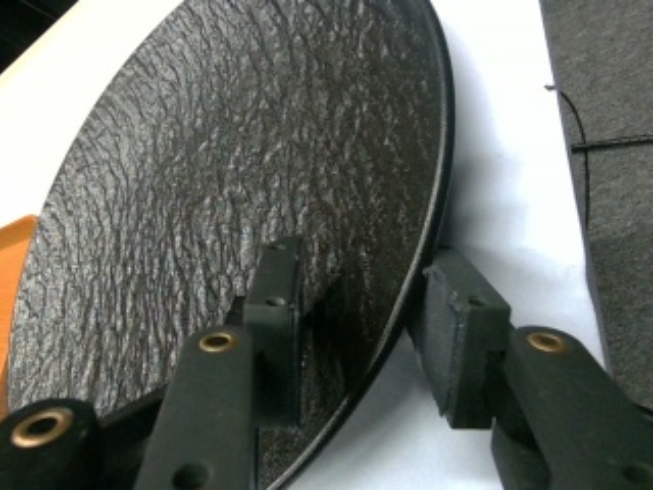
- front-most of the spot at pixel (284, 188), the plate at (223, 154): spot at pixel (284, 188)
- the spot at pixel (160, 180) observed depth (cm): 17.8
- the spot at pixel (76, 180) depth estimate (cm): 20.9
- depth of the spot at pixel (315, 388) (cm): 8.3
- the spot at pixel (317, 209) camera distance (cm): 10.7
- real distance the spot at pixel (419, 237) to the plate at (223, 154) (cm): 10.3
